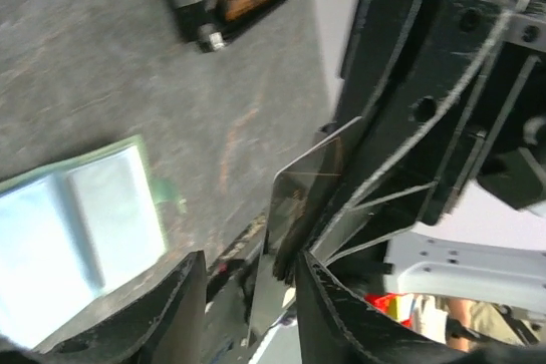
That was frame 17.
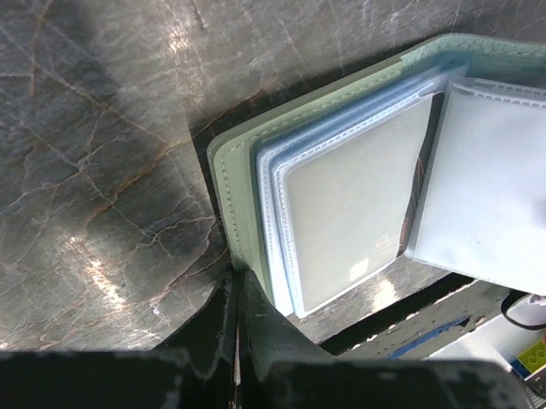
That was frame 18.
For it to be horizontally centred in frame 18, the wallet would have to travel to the left.
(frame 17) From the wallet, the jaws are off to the right as seen in the photo.
